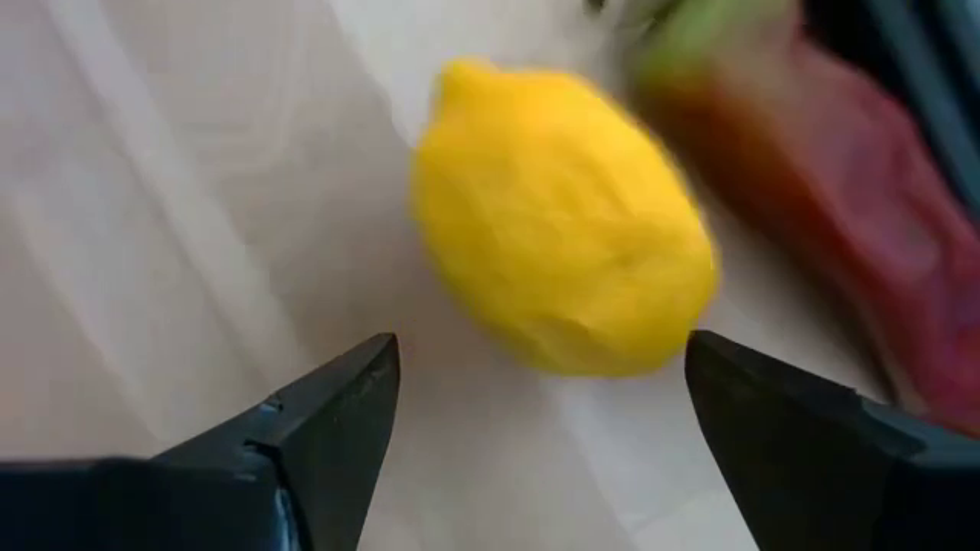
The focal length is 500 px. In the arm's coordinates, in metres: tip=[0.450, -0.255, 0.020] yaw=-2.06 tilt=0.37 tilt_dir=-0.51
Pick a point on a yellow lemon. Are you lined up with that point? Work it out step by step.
Yellow lemon: pixel (559, 219)
Spot straight below the gripper: (537, 359)
Error right in the picture ≈ 0.000 m
Error up in the picture ≈ 0.027 m
Picture right, in the arm's axes = (cos(yaw), sin(yaw)) = (cos(-2.06), sin(-2.06)) = (-0.470, -0.883)
Picture up, in the arm's axes = (-sin(yaw), cos(yaw)) = (0.883, -0.470)
Move = error right × picture right + error up × picture up = 0.000 × (-0.470, -0.883) + 0.027 × (0.883, -0.470) = (0.024, -0.013) m
New position = tip + move = (0.450, -0.255) + (0.024, -0.013) = (0.474, -0.268) m
Distance to move = √(0.024² + (-0.013)²) = 0.027 m
Lined up (within 0.02 m)? 0.027 ≥ 0.02, so no
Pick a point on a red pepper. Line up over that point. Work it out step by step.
Red pepper: pixel (826, 182)
Spot straight below the gripper: (537, 359)
Error right in the picture ≈ 0.051 m
Error up in the picture ≈ 0.035 m
Picture right, in the arm's axes = (cos(yaw), sin(yaw)) = (cos(-2.06), sin(-2.06)) = (-0.470, -0.883)
Picture up, in the arm's axes = (-sin(yaw), cos(yaw)) = (0.883, -0.470)
Move = error right × picture right + error up × picture up = 0.051 × (-0.470, -0.883) + 0.035 × (0.883, -0.470) = (0.007, -0.061) m
New position = tip + move = (0.450, -0.255) + (0.007, -0.061) = (0.457, -0.316) m
Distance to move = √(0.007² + (-0.061)²) = 0.061 m
Lined up before the move (within 0.02 m)? 0.061 ≥ 0.02, so no
